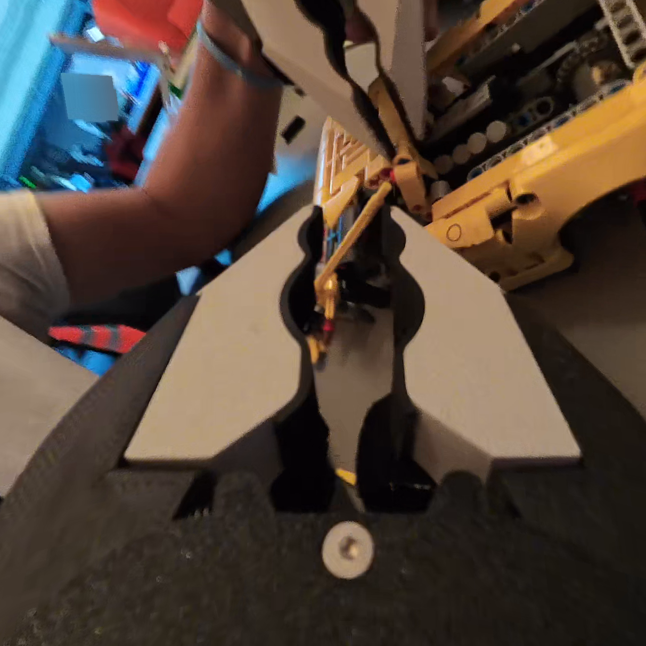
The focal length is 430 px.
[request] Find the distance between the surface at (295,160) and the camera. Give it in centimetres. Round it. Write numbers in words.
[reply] Forty centimetres
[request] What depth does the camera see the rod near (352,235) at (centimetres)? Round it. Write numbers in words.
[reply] Sixteen centimetres
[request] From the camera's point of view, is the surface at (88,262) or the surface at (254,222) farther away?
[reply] The surface at (254,222)
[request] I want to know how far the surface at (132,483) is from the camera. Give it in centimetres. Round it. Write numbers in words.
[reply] Seven centimetres
